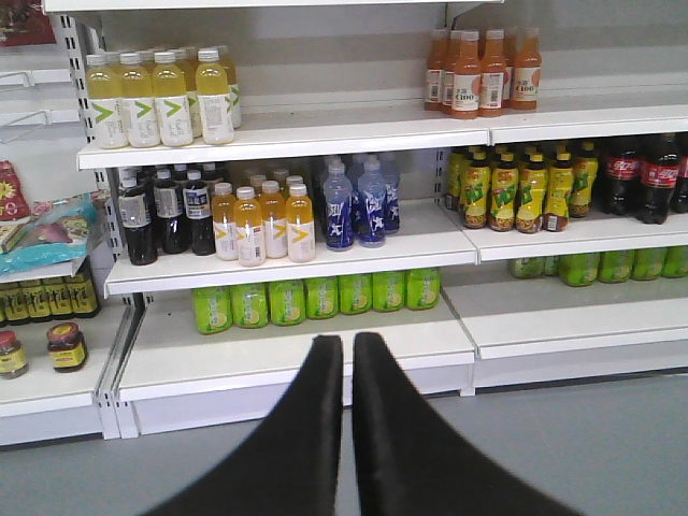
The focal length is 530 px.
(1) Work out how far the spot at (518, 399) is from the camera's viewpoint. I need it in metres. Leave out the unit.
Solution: 1.45
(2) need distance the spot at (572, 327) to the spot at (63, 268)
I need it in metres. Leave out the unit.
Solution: 1.29
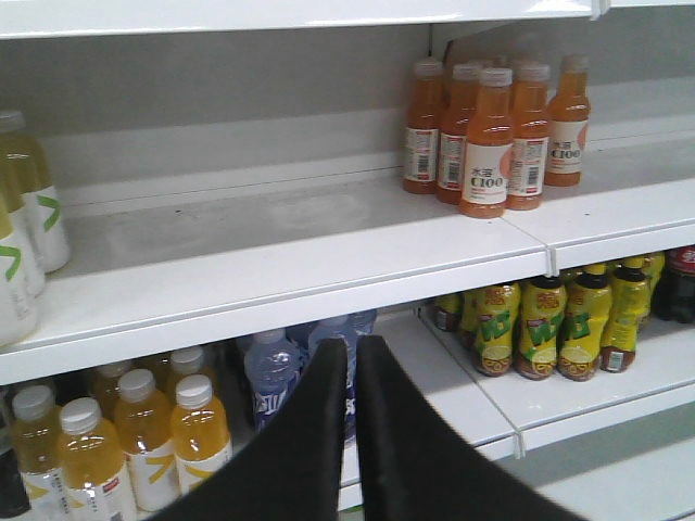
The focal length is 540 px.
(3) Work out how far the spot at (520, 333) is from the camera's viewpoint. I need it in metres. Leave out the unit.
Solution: 0.87
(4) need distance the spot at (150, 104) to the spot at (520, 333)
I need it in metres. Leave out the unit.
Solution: 0.66
